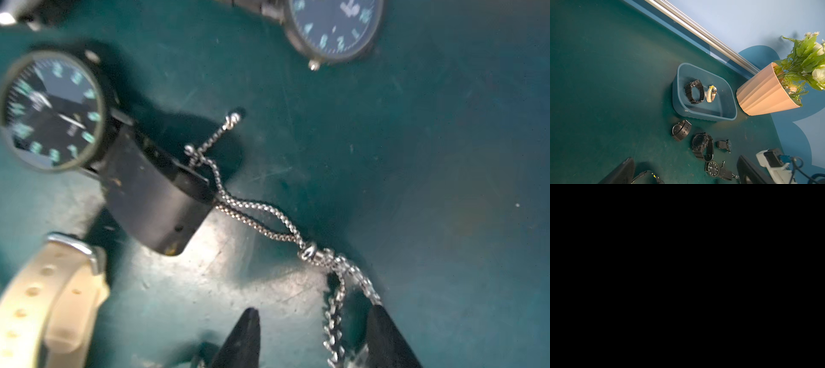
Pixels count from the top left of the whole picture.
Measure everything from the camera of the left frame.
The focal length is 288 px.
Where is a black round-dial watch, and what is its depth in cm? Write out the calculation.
Location: (53, 111)
Endpoints: (7, 71), (209, 211)
Size in pixels = √((209 − 7)² + (211 − 71)²) = 246 px
Real size ≈ 8.4 cm
Depth = focal length × real size / size in pixels = 288 × 8.4 / 246 = 9.8 cm
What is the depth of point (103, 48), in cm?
11.0
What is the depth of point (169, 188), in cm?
9.2
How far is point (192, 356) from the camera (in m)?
0.13
